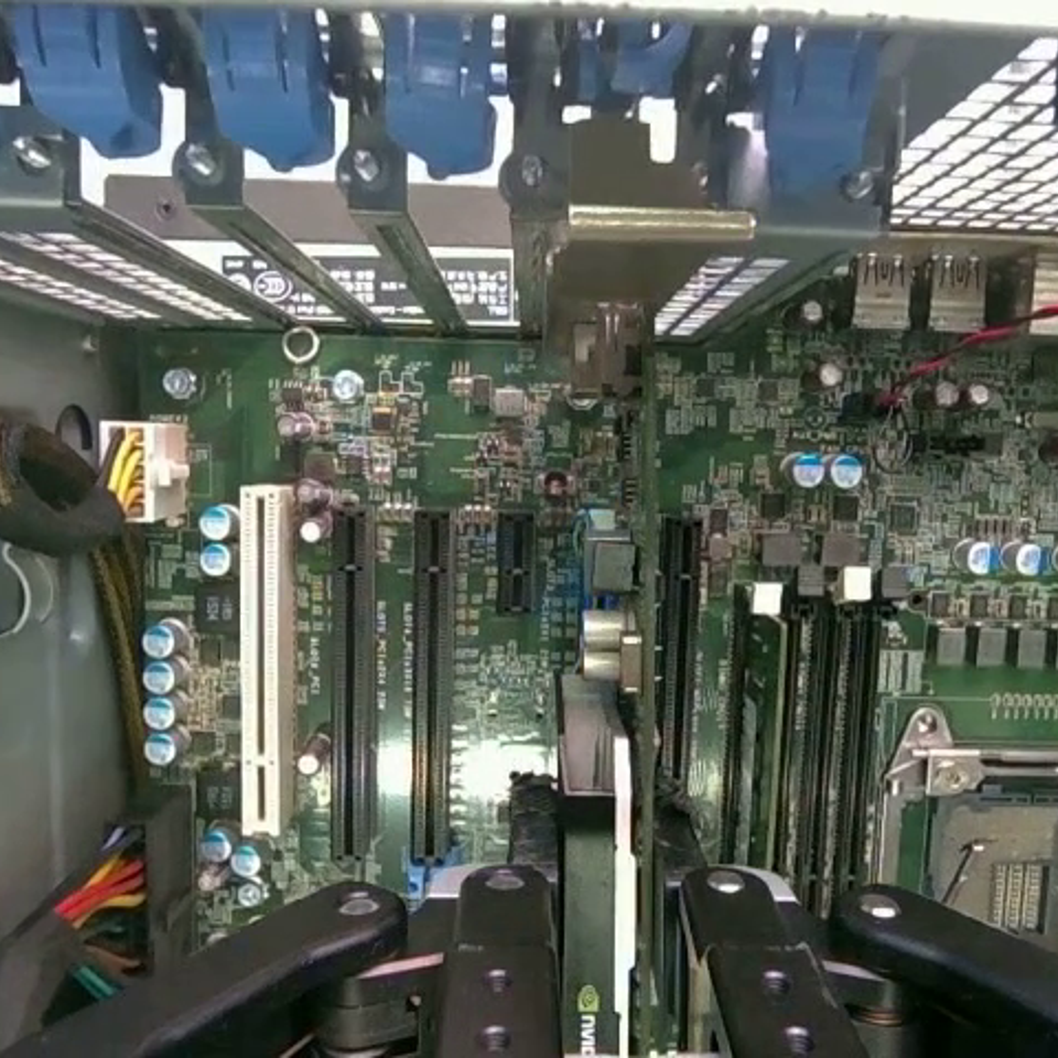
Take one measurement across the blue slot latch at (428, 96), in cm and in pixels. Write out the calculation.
True size ≈ 1.1 cm
Opposite edges: (384, 97), (487, 95)
Apparent size = √((487 − 384)² + (97 − 95)²) = 103 px
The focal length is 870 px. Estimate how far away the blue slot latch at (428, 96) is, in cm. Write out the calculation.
Depth = focal length × true size ÷ apparent size = 870 × 1.1 ÷ 103 = 9.3 cm
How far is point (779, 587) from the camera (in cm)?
20.3
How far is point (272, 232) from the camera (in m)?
0.123
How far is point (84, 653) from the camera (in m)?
0.206
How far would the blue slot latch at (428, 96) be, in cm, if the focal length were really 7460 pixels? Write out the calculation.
Depth = focal length × true size ÷ apparent size = 7460 × 1.1 ÷ 103 = 79.7 cm
